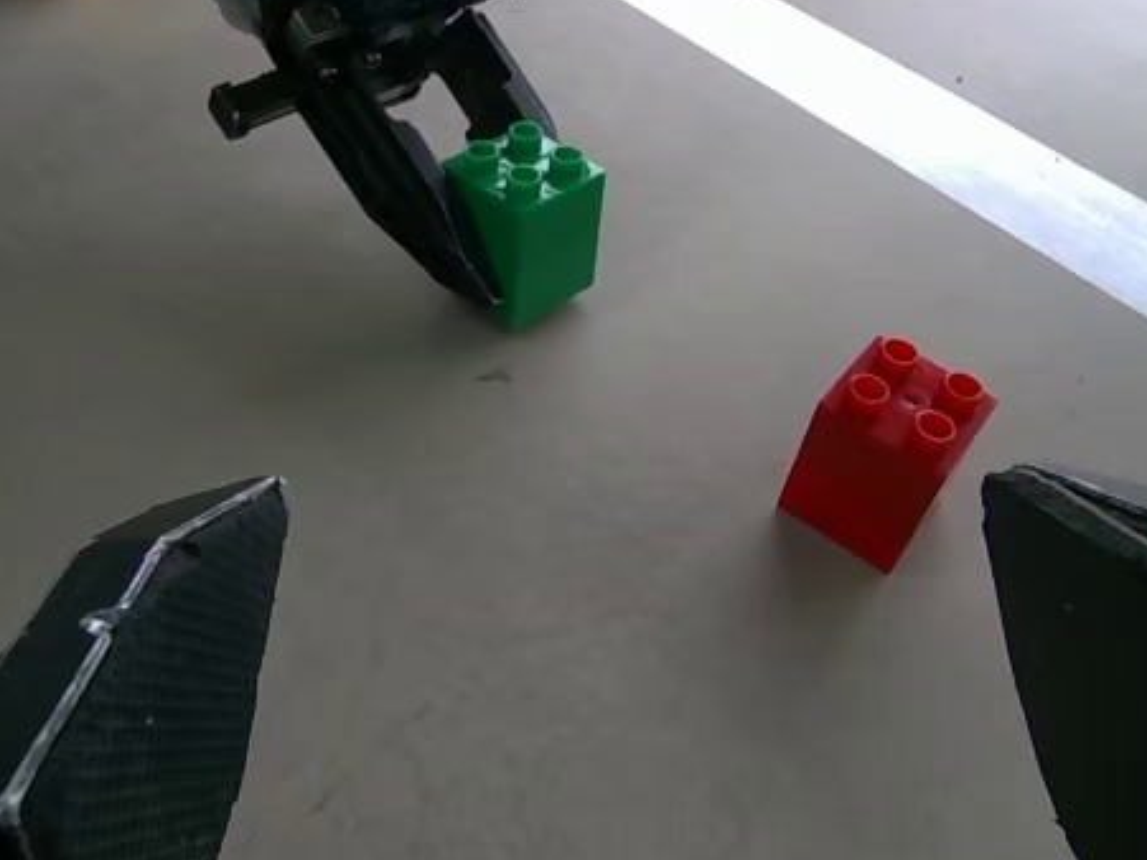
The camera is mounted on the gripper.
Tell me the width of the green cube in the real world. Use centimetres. 3.2 cm
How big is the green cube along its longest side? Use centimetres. 4.8 cm
